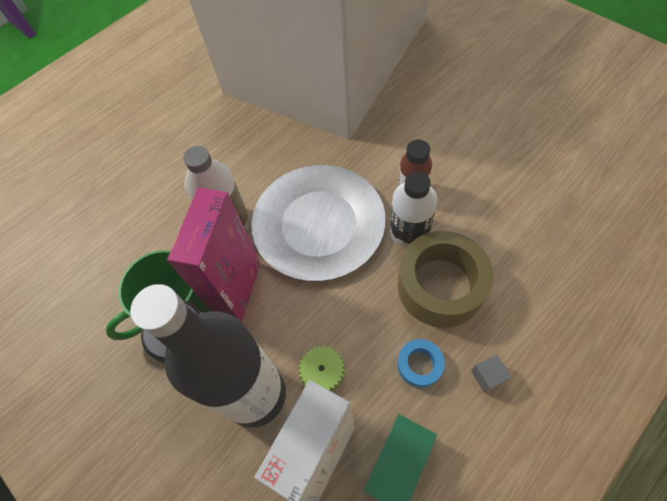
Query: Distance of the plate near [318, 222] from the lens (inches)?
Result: 26.1
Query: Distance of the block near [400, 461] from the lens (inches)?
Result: 19.2
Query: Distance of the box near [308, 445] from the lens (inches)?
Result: 14.5
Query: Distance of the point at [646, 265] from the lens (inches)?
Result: 23.9
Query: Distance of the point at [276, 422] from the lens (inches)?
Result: 21.5
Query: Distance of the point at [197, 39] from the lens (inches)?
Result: 34.0
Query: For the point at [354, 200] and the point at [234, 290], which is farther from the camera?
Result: point at [354, 200]
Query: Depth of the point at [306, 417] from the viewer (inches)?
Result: 14.9
